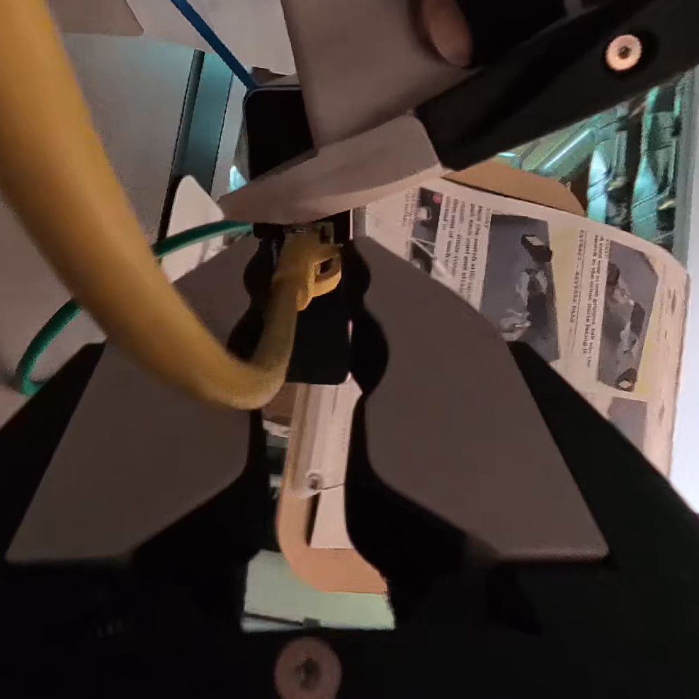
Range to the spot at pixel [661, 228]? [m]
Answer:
The depth is 3.557 m.
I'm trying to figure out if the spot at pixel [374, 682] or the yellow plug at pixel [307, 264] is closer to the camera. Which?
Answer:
I'd say the spot at pixel [374, 682].
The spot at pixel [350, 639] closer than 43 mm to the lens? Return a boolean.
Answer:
False
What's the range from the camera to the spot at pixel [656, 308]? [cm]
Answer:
I'd say 54.9 cm.
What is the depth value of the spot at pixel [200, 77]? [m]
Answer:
Looks like 0.422 m.
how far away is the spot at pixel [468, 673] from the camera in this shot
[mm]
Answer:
It's roughly 55 mm from the lens.
